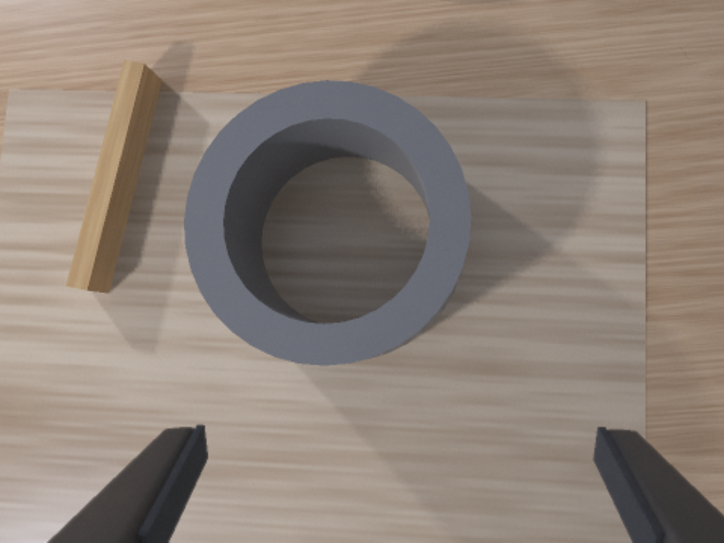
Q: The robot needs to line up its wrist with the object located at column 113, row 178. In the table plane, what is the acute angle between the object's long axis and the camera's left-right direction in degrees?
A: 78°.
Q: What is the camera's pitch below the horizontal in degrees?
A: 80°.
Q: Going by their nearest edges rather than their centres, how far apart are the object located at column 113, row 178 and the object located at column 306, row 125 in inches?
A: 1.9 inches.
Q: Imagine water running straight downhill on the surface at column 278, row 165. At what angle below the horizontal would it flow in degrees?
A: 90°.
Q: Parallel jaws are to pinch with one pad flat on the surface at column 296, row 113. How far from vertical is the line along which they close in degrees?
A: 1°.
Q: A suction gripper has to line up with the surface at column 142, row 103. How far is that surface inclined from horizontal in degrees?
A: 89°.
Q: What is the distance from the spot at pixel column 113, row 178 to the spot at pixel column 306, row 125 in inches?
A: 3.7 inches.
